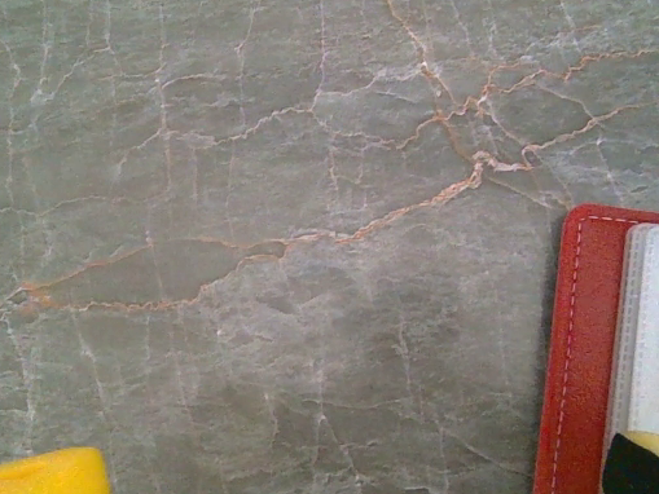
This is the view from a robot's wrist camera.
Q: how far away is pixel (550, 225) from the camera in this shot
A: About 4.9 inches
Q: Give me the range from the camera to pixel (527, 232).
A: About 4.9 inches
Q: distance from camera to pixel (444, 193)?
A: About 5.1 inches
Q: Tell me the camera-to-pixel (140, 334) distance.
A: About 5.3 inches
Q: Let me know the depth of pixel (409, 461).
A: About 4.8 inches
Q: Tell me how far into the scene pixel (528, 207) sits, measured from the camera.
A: About 4.9 inches
